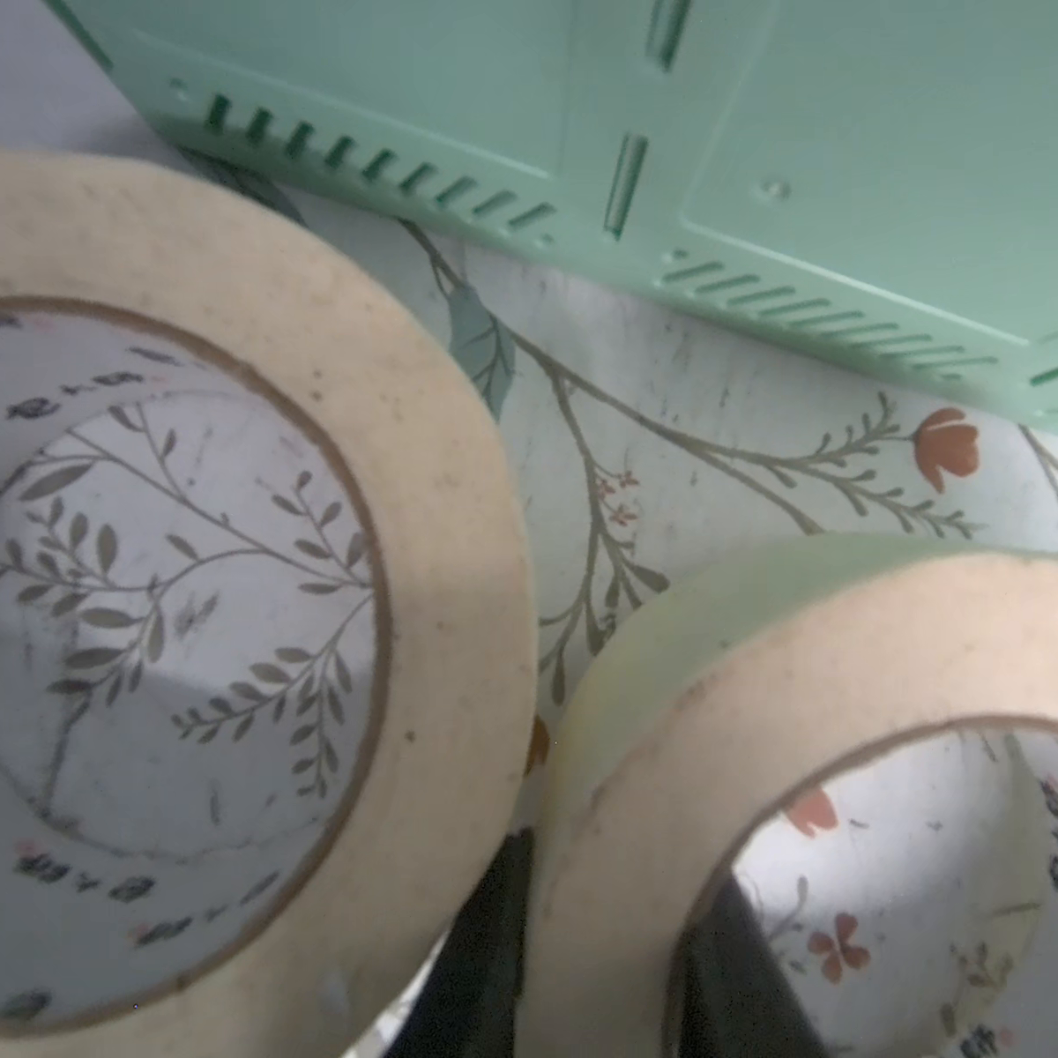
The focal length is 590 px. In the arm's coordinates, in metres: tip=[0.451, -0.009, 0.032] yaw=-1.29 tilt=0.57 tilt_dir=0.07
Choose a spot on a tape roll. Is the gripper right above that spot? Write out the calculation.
Tape roll: pixel (142, 600)
Going straight down, the gripper lands at: (596, 862)
Gap right in the picture ≈ -0.077 m
Gap up in the picture ≈ 0.039 m
Picture right, in the arm's axes = (cos(yaw), sin(yaw)) = (cos(-1.29), sin(-1.29)) = (0.277, -0.961)
Picture up, in the arm's axes = (-sin(yaw), cos(yaw)) = (0.961, 0.277)
Move = gap right · picture right + gap up · picture up = -0.077 · (0.277, -0.961) + 0.039 · (0.961, 0.277) = (0.016, 0.085) m
Target = tip + move = (0.451, -0.009) + (0.016, 0.085) = (0.467, 0.076) m
Distance to move = √(0.016² + 0.085²) = 0.086 m
Lined up (within 0.02 m)? 0.086 ≥ 0.02, so no
